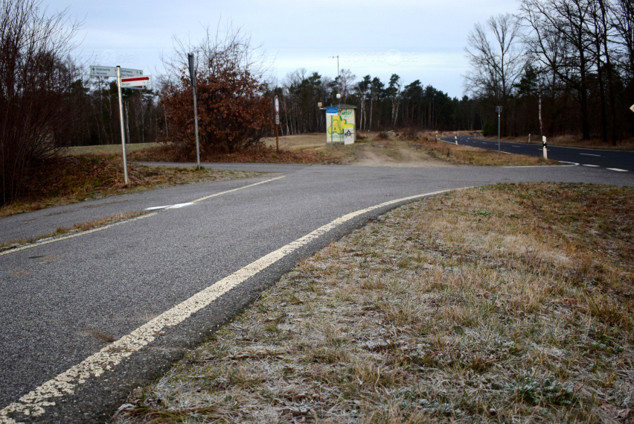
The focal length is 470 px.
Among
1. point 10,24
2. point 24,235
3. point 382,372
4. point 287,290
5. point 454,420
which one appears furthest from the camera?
point 10,24

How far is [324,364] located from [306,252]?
2268mm

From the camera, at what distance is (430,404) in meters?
1.81

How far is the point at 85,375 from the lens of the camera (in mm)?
2097

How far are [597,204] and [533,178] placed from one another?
13.4 ft

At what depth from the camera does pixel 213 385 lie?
1.98 m

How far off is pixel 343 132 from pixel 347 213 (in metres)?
26.8

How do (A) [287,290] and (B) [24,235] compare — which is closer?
(A) [287,290]

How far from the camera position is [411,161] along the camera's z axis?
23311mm

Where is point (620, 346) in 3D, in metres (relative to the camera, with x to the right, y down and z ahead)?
(1.56, 0.70, 2.43)

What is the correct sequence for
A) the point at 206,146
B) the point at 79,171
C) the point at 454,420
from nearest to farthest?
1. the point at 454,420
2. the point at 79,171
3. the point at 206,146

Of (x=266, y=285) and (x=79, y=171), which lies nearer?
(x=266, y=285)

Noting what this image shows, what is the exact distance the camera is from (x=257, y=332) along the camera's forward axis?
8.41 feet

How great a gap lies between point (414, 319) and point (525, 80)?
71449 millimetres

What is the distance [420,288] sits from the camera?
10.8ft

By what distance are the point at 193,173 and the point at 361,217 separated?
953cm

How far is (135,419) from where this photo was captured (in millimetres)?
1764

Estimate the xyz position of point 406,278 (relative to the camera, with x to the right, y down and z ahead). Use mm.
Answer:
(683, 509, 3561)

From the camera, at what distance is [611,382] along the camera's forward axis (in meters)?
2.00

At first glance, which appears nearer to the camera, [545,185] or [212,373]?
[212,373]

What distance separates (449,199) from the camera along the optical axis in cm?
857

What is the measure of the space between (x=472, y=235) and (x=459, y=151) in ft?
72.8

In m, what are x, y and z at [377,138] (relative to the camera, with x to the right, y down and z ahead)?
(5.36, -6.43, 41.83)
